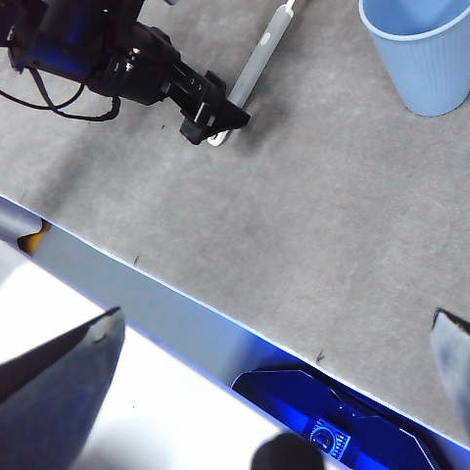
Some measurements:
the cup near 425,54 horizontal offset from tool tip (cm; use signs: + is left) ... -9.6
TCP lateral offset to the brush handle near 255,59 (cm; positive means left) ... 2.6
end effector to the brush handle near 255,59 axial (cm) ... 37.5
the cup near 425,54 approach depth from the gripper tips (cm) ... 20.1
